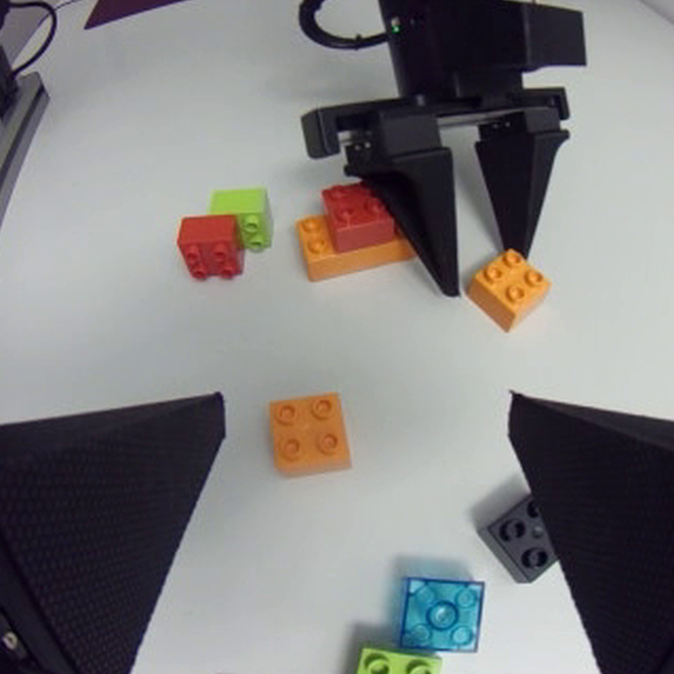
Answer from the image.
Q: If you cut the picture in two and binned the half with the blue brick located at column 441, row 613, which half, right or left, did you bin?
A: right
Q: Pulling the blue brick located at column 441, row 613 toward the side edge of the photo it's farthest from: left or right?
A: left
